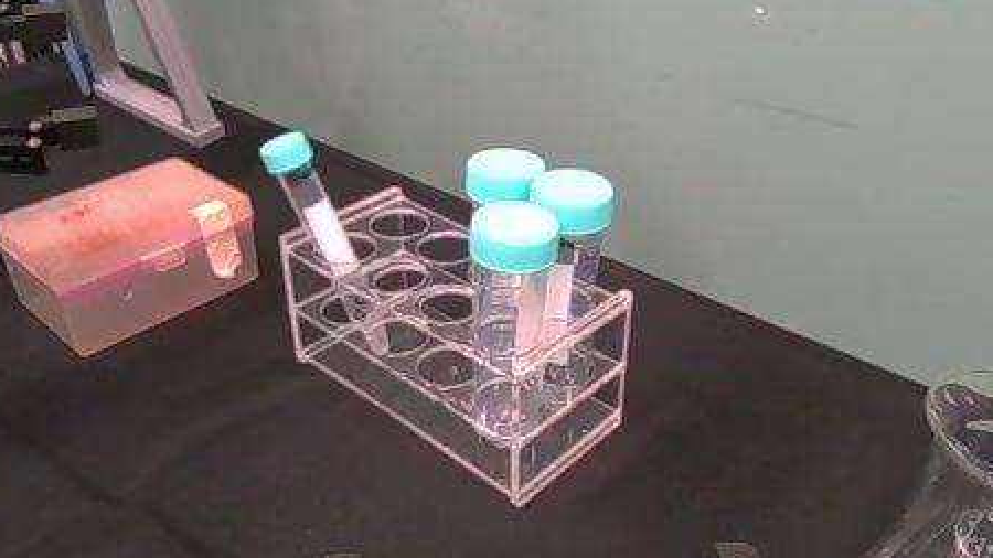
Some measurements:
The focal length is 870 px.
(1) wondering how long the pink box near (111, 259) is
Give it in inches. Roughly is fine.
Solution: Estimated 5 inches.
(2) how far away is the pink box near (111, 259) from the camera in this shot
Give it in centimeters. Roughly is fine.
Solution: That's 44 centimeters.
